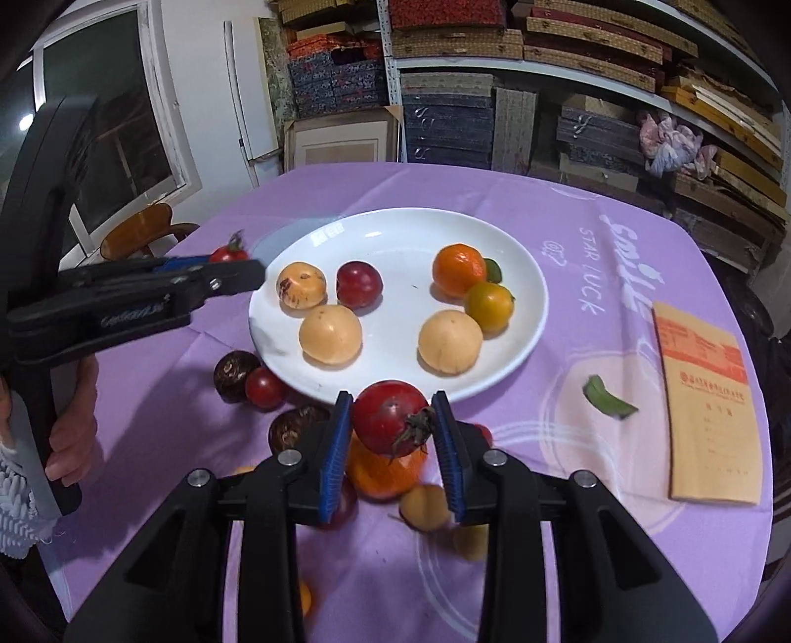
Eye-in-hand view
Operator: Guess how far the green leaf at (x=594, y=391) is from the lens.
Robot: 18.8 centimetres.
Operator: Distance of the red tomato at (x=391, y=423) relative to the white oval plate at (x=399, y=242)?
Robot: 26.4 centimetres.
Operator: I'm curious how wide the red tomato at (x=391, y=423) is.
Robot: 3.0 centimetres.
